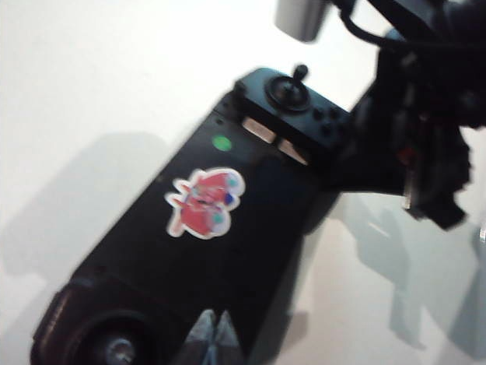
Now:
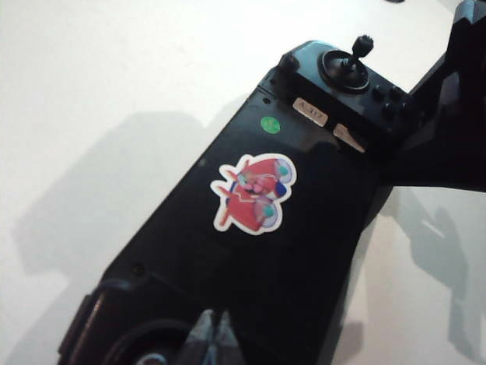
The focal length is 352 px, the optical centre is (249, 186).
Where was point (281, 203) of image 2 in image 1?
[230, 211]
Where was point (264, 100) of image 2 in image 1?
[218, 121]
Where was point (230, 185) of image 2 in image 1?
[184, 197]
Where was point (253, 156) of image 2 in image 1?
[206, 171]
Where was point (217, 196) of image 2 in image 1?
[172, 207]
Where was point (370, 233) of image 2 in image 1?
[319, 235]
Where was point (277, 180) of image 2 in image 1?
[227, 192]
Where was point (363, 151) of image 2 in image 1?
[306, 163]
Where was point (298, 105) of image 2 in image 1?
[248, 125]
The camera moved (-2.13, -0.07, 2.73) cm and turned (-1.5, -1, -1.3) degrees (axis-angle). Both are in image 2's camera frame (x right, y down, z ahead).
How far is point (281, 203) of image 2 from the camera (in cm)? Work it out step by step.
Same point in image 1: (230, 211)
Lens distortion: small
Corrected for the turn = (230, 211) rotated by (1.5, 1, 1.3) degrees = (236, 201)
Disparity in x = 236 - 281 = -45 px
Pixels from centre = 236 - 249 = -13 px
Depth = (focal length × move right - pixels from centre × move ahead) / disparity = (352 × (-2.13) - (-13) × 2.73) / (-45) = (-749.76 - (-35.49)) / (-45) = -714.27 / (-45) = 15.9 cm
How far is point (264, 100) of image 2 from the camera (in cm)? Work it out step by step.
Same point in image 1: (218, 121)
Lens distortion: small
Corrected for the turn = (218, 121) rotated by (1.5, 1, 1.3) degrees = (226, 111)
Disparity in x = 226 - 264 = -38 px
Pixels from centre = 226 - 249 = -23 px
Depth = (focal length × move right - pixels from centre × move ahead) / disparity = (352 × (-2.13) - (-23) × 2.73) / (-38) = (-749.76 - (-62.79)) / (-38) = -686.97 / (-38) = 18.1 cm
